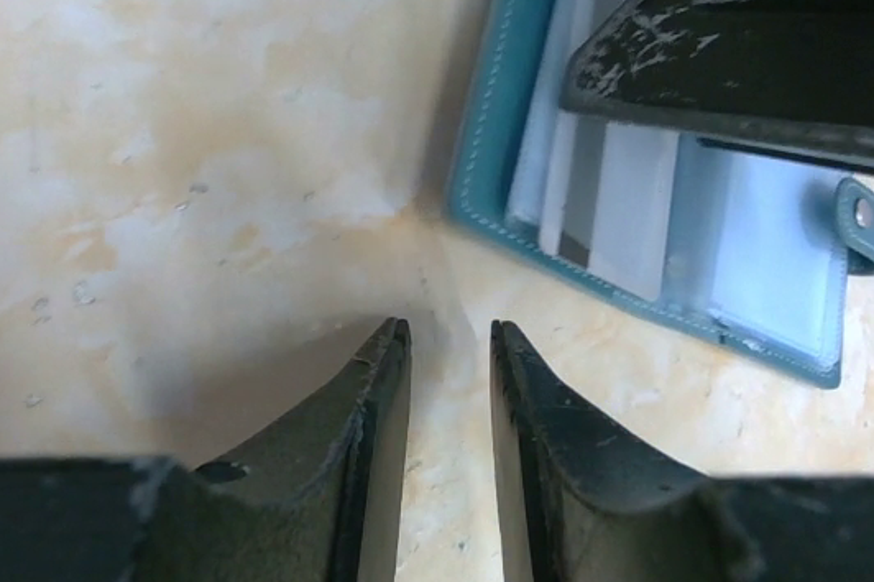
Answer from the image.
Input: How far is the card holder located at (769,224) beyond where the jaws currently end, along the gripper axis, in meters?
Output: 0.057
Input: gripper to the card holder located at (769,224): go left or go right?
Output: right
